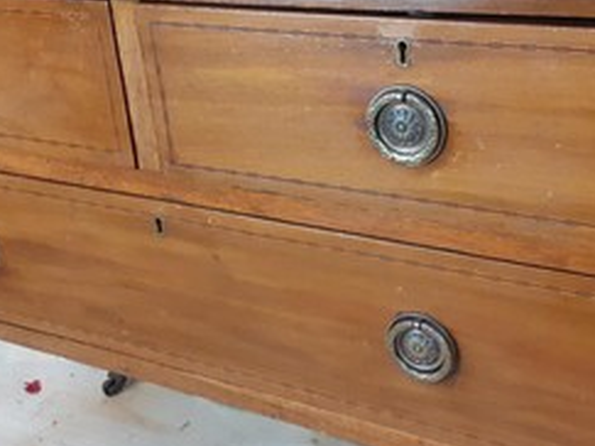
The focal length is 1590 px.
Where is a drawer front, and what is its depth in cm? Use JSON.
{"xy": [326, 324], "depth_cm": 145.1}
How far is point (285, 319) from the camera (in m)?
1.475
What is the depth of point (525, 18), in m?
1.233
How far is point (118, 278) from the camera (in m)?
1.585
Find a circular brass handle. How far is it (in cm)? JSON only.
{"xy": [407, 126], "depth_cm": 130.6}
